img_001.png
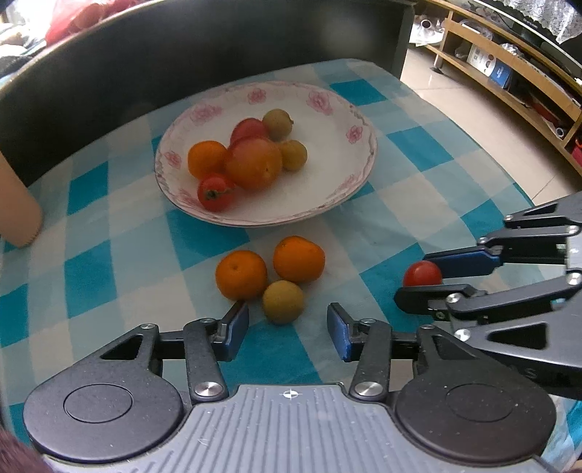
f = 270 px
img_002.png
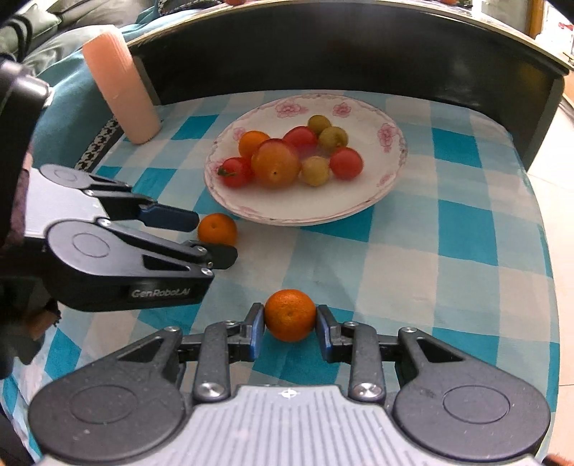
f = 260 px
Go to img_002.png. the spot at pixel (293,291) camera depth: 6 inches
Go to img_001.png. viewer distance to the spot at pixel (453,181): 9 inches
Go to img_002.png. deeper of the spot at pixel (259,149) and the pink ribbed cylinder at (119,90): The pink ribbed cylinder at (119,90)
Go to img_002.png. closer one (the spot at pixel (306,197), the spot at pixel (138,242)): The spot at pixel (138,242)
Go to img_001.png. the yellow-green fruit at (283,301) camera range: 6 inches
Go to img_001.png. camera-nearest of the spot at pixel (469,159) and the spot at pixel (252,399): The spot at pixel (252,399)
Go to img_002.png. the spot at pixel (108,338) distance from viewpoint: 8 inches
